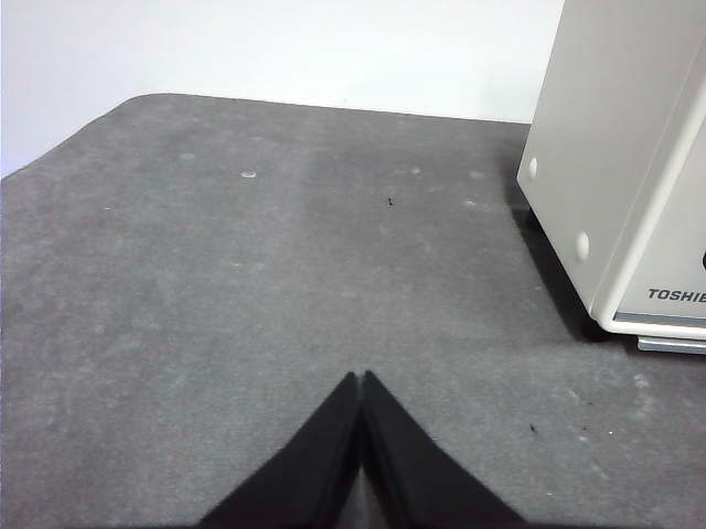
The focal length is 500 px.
If you stretched a string from the surface at column 160, row 18 straight to the surface at column 385, row 357, how long would it be? Use a full sentence.
In the real scene, the surface at column 160, row 18 and the surface at column 385, row 357 are separated by 576 mm, point to point.
Looking at this photo, what's the depth of the surface at column 116, row 279? Use a full sentence.
The image puts the surface at column 116, row 279 at a depth of 342 mm.
Can you measure the surface at column 116, row 279 to the surface at column 154, row 486? Use a full sentence.
Measured point to point, the surface at column 116, row 279 and the surface at column 154, row 486 are 167 mm apart.
The surface at column 596, row 328: less than 600 mm from camera? Write 1 for yes and 0 for no.
1
I'm wondering how far the surface at column 258, row 248 is from the surface at column 19, row 381. Use a full sentence.
In the real scene, the surface at column 19, row 381 and the surface at column 258, row 248 are separated by 176 mm, point to point.
What's the range from the camera to the surface at column 154, row 486? Use a full sentence.
The camera sees the surface at column 154, row 486 at a depth of 222 mm.
Which has the larger distance to the camera, the surface at column 258, row 248 or the surface at column 385, row 357? Use a full sentence.
Of the pair the surface at column 258, row 248 and the surface at column 385, row 357, the one farther out is the surface at column 258, row 248.
Estimate the camera's range to the surface at column 160, row 18. Use a full sentence.
The image puts the surface at column 160, row 18 at a depth of 645 mm.
